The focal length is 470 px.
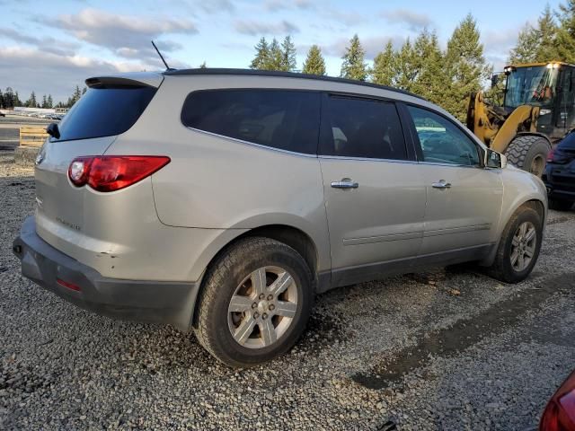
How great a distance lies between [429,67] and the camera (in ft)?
154

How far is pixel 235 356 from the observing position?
285cm

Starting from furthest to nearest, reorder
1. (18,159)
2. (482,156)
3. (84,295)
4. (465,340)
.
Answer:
1. (18,159)
2. (482,156)
3. (465,340)
4. (84,295)

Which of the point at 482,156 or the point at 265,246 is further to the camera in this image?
the point at 482,156

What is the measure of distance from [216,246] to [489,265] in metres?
3.18

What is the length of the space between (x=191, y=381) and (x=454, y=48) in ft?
172

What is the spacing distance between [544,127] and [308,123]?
34.7ft

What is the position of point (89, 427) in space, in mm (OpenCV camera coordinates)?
(-977, 1048, 2322)

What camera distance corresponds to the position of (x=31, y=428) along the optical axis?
7.51 feet

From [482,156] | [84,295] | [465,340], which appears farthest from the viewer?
[482,156]

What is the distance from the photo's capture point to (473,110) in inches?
432

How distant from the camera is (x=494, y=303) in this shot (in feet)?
14.1

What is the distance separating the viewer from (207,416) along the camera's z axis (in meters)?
2.48

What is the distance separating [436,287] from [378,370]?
183 centimetres

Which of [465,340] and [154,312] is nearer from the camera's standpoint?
[154,312]

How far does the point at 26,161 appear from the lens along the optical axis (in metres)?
12.6

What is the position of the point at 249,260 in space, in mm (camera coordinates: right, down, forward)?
(-226, 269, 2787)

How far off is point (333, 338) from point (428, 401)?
0.88 metres

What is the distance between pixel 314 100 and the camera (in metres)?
3.31

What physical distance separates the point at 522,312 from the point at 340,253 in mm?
1914

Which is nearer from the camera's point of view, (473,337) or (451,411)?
(451,411)

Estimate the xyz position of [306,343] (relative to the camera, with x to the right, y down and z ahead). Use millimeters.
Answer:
(136, 903, 3318)

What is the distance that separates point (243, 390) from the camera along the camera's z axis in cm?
275
